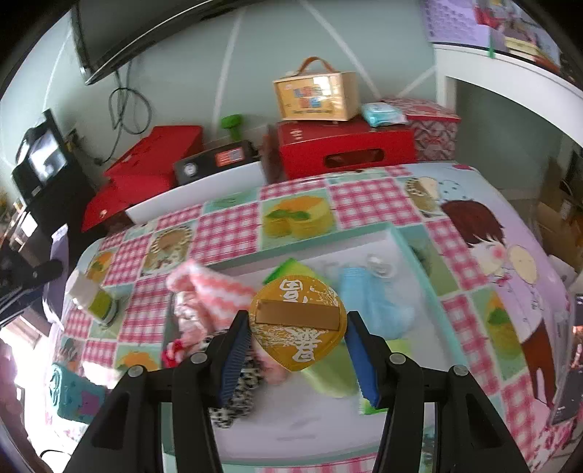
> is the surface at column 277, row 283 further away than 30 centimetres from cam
no
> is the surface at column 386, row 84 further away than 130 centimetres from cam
no
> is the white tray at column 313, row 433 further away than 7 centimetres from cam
yes
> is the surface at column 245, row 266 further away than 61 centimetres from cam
no
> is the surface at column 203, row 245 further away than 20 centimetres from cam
yes
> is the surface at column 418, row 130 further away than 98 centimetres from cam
no
